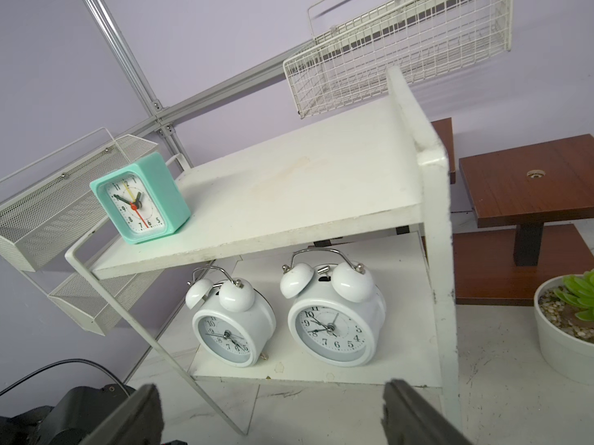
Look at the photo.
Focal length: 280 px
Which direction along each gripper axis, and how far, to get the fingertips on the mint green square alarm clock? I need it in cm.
Roughly 11.0 centimetres to the left, 1.5 centimetres up and 15.6 centimetres forward.
